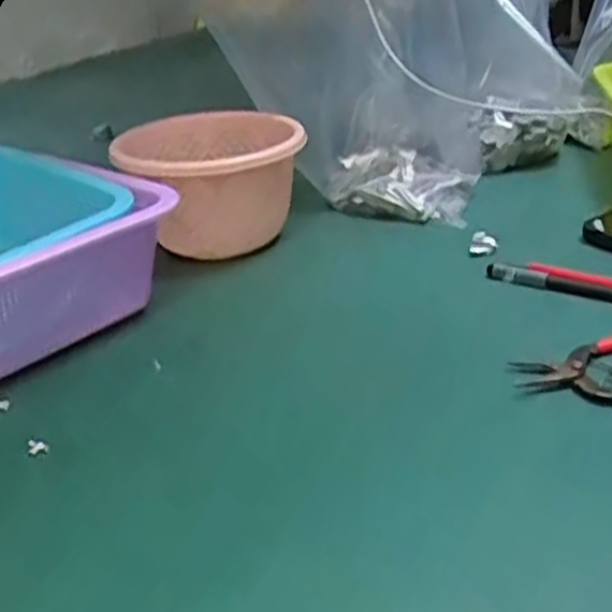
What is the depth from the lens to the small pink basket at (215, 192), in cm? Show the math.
Edge pixels: (108, 146), (304, 146)
Physical span across the view ≈ 15.3 cm
Span in pixels = 304 - 108 = 196 px
Focal length ≈ 810 px
Distance from the camera = focal length · physical span / span in pixels = 810 · 15.3 / 196 = 63.2 cm
